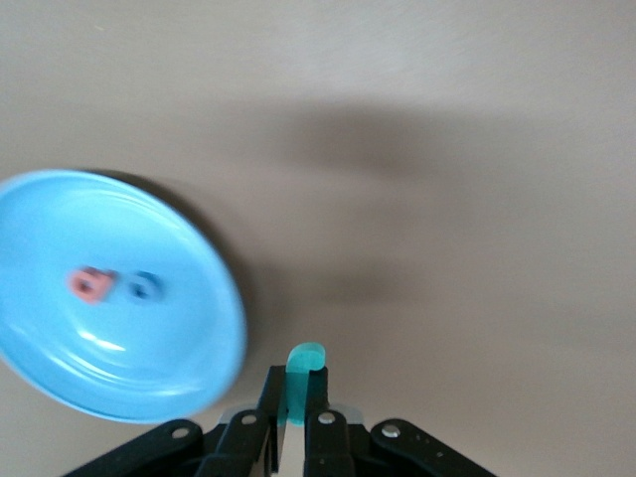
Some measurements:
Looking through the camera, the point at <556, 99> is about 8.2 in away.
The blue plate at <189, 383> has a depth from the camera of 11.5 in.
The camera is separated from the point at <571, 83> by 8.0 in.
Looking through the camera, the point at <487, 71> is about 8.1 in away.
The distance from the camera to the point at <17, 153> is 9.9 in.
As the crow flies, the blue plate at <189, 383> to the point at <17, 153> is 7.8 in.
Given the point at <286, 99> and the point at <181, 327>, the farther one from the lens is the point at <181, 327>.
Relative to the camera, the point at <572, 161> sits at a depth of 8.6 in.
